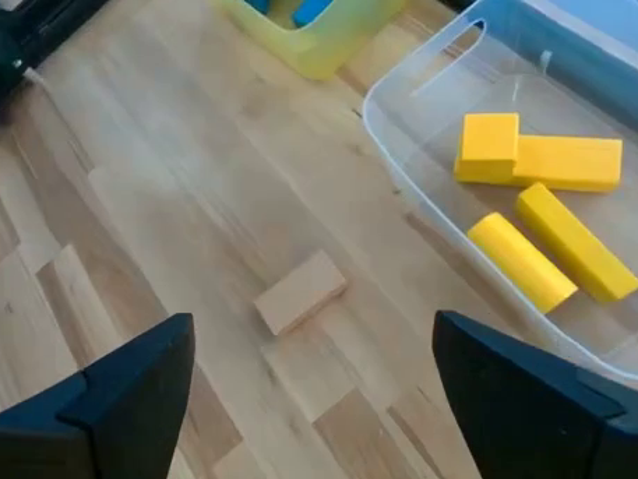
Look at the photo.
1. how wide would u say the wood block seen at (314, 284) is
approximately 3.2 cm
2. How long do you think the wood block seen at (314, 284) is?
approximately 6.1 cm
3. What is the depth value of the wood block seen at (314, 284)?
approximately 30.7 cm
